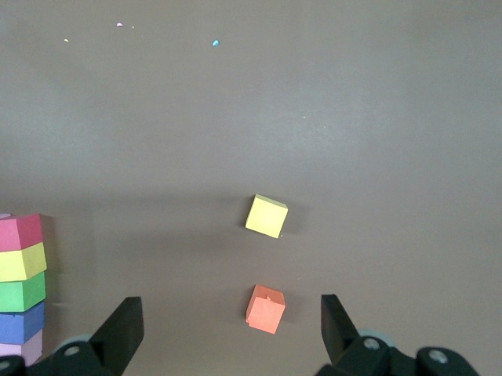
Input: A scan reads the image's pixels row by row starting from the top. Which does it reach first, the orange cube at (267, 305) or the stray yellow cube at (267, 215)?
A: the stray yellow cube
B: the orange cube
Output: A
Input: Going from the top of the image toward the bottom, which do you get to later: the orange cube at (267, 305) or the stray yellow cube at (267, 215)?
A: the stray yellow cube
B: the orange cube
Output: B
